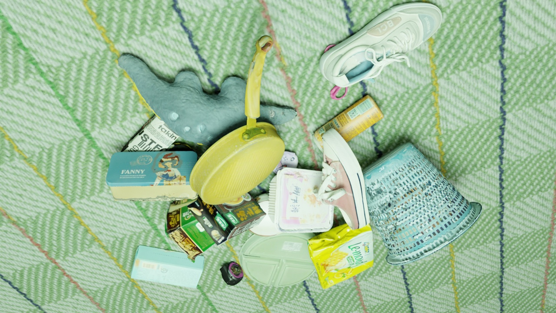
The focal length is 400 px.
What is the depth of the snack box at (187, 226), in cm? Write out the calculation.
Opposite edges: (173, 201), (198, 254)
Real size ≈ 13.6 cm
Apparent size = √((198 - 173)² + (254 - 201)²) = 59 px
Depth = focal length · real size / apparent size = 400 · 13.6 / 59 = 92.2 cm
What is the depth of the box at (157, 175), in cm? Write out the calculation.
Opposite edges: (106, 174), (190, 174)
Real size ≈ 16.6 cm
Apparent size = 190 - 106 = 84 px
Depth = focal length · real size / apparent size = 400 · 16.6 / 84 = 79.0 cm
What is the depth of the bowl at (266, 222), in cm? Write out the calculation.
Opposite edges: (265, 193), (265, 236)
Real size ≈ 10.2 cm
Apparent size = 236 - 193 = 43 px
Depth = focal length · real size / apparent size = 400 · 10.2 / 43 = 94.9 cm
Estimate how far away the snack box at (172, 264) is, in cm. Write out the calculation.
Opposite edges: (134, 261), (202, 273)
Real size ≈ 17.8 cm
Apparent size = √((202 - 134)² + (273 - 261)²) = 69 px
Depth = focal length · real size / apparent size = 400 · 17.8 / 69 = 103.2 cm
